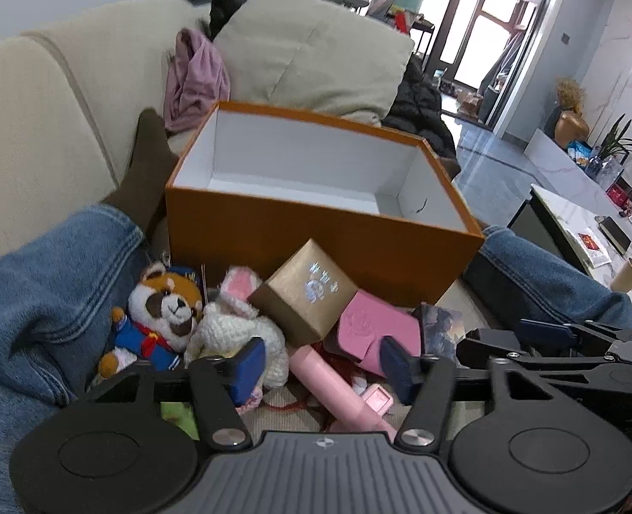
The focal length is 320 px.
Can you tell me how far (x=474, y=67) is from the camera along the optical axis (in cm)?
276.6

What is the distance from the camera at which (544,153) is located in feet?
6.817

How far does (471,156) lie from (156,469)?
2363mm

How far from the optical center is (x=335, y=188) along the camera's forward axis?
1.521 ft

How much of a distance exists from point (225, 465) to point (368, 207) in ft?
1.397

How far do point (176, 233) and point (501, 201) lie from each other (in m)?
1.852

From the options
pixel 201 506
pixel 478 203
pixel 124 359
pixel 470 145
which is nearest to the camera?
pixel 201 506

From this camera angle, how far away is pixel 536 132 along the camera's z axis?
7.120ft

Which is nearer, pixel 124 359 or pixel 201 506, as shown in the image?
pixel 201 506

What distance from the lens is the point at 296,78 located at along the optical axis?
55.4 centimetres

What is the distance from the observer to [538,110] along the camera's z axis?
2093 mm

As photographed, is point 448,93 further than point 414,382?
Yes

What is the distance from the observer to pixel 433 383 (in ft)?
0.260

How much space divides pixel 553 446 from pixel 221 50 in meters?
0.731

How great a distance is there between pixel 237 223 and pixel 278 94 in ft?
1.326

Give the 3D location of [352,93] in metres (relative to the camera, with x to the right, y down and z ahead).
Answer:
(0.071, -0.329, 0.575)

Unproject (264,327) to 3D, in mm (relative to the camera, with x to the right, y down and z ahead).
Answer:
(-39, 53, 235)

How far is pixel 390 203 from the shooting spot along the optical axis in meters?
0.460

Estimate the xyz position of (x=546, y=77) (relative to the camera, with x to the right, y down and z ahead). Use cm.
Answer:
(195.2, -156.5, 185.8)

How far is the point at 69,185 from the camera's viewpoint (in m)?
0.303

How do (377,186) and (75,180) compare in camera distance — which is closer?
(75,180)

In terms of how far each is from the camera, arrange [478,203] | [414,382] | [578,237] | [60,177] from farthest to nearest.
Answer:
[478,203] > [578,237] > [60,177] > [414,382]

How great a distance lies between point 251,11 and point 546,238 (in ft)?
3.095
